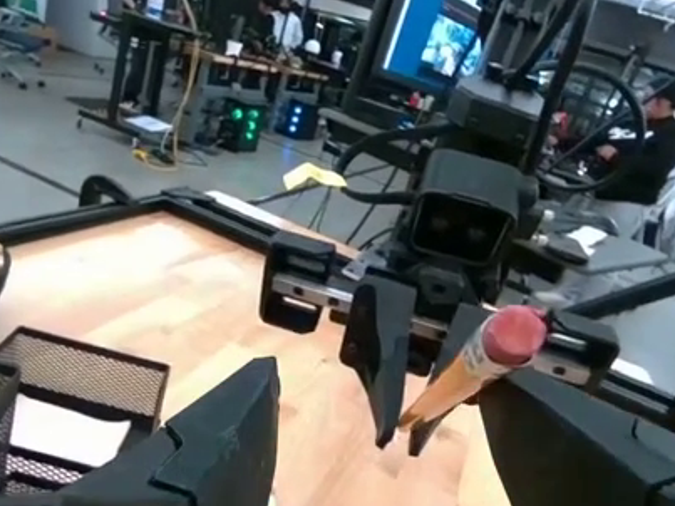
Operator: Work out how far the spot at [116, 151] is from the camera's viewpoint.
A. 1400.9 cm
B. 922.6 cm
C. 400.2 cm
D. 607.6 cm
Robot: C.
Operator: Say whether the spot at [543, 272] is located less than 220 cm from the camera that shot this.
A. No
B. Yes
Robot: B.
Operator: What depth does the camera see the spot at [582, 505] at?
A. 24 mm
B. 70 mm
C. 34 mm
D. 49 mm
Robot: B.
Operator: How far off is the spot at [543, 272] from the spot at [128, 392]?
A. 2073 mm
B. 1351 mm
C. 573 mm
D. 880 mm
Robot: D.
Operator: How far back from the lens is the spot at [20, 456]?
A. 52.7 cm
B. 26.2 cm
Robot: B.
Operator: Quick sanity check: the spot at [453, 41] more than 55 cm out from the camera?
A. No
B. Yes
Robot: B.
